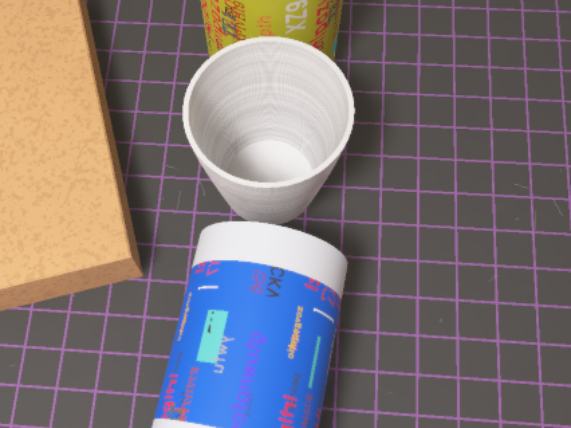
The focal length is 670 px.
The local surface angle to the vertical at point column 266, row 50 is 7°.
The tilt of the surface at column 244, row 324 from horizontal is 4°.
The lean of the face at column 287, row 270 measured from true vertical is 74°.
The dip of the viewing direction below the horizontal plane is 67°.
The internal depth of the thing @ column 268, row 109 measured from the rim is 58 millimetres.
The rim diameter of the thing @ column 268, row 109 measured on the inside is 59 millimetres.
